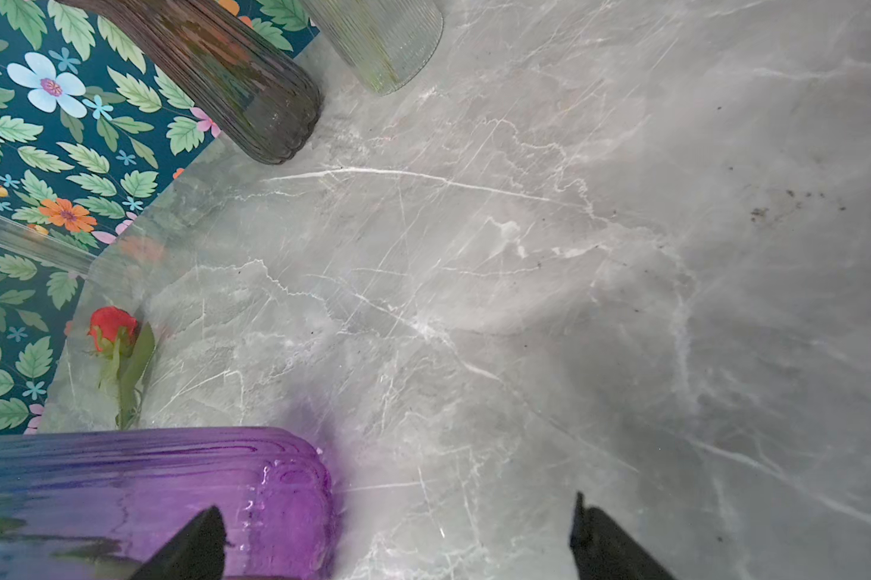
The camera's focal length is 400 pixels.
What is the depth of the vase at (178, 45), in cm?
33.2
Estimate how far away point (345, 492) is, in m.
0.238
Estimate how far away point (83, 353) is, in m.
0.637
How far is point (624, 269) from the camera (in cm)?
18.5
